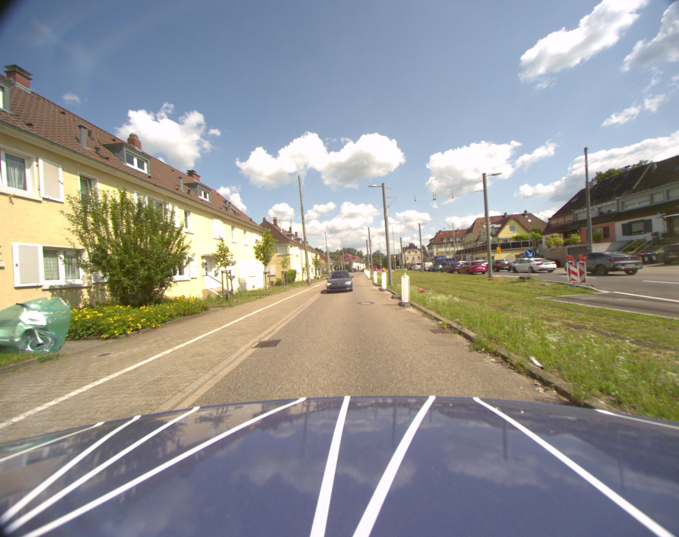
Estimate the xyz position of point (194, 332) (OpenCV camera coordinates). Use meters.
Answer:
(-4.32, 1.91, 7.63)

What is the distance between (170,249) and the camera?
9.22 m

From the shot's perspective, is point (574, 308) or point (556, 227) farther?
point (556, 227)

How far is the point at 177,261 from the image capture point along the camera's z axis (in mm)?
9081

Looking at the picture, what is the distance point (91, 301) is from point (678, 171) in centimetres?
4746

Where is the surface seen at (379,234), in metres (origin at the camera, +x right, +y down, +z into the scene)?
(7.23, -5.98, 44.26)

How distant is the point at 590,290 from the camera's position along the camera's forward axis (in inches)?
422

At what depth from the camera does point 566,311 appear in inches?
307

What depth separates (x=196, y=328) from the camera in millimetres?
8227

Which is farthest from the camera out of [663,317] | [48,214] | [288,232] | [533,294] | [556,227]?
[288,232]

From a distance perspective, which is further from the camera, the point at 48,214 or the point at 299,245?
the point at 299,245

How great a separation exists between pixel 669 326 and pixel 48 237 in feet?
58.5

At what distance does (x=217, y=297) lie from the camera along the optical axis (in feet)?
53.9

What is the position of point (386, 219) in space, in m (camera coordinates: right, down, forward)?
(3.88, -4.03, 20.59)

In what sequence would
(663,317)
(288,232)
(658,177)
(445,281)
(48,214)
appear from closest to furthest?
(663,317), (48,214), (445,281), (658,177), (288,232)

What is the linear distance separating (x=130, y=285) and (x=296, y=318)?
556 centimetres

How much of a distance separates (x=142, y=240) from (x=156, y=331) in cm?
325

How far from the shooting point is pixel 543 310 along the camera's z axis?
8118 mm

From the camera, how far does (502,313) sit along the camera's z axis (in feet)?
26.9

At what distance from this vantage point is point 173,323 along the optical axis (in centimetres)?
880

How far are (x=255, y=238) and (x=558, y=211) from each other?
4578cm

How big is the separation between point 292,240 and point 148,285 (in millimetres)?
32522

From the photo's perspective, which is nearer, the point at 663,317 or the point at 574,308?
the point at 663,317
